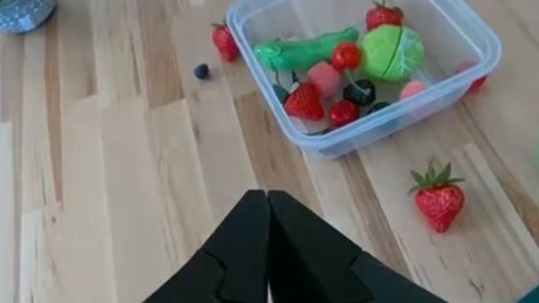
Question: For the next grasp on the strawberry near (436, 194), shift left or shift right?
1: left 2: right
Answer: 2

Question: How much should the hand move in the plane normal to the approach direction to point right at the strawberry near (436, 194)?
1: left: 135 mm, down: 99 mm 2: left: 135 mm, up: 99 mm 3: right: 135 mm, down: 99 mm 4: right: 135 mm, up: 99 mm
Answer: 3

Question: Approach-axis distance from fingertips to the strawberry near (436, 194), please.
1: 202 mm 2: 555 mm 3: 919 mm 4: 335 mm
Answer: 1

